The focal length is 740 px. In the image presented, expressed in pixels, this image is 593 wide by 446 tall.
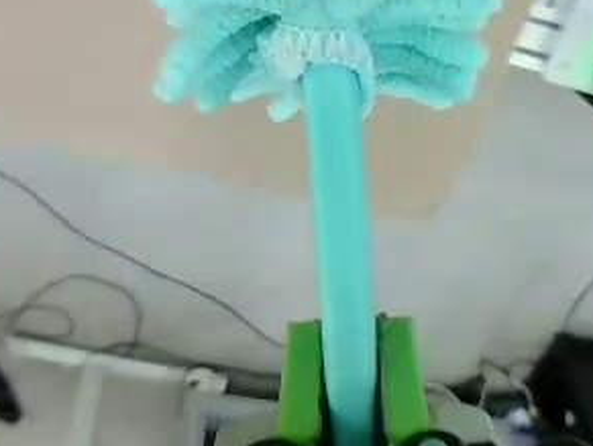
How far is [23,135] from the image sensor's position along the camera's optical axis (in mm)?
490

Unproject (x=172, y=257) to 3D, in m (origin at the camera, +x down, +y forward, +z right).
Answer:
(0.083, 1.719, -0.291)

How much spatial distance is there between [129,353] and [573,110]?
1.26m

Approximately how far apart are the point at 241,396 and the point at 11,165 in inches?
32.69

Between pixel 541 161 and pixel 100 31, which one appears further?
pixel 541 161

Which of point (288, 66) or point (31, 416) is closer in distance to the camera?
point (288, 66)

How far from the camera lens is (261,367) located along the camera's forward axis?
1.95 metres

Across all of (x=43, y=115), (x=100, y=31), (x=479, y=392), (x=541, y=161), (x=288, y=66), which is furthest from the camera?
(x=479, y=392)

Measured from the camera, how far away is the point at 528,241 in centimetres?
171.4

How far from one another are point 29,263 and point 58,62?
1394 mm

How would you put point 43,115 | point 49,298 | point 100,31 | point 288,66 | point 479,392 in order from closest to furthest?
point 288,66 < point 100,31 < point 43,115 < point 49,298 < point 479,392

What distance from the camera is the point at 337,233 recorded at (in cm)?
12.6

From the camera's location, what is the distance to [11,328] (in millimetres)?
1885

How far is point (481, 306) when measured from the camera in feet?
6.01

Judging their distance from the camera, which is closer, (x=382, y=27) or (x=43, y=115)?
(x=382, y=27)

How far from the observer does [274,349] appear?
1.90 meters

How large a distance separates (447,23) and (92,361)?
1.90 metres

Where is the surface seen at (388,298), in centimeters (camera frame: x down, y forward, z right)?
(18.7, 180.1, 22.4)

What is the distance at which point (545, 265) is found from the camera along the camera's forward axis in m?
1.76

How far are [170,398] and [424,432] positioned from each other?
1.95 meters

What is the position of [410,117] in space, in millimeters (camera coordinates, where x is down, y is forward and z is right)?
(-70, 488, 77)

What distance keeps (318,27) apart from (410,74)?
30 millimetres

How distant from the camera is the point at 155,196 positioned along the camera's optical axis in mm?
1615
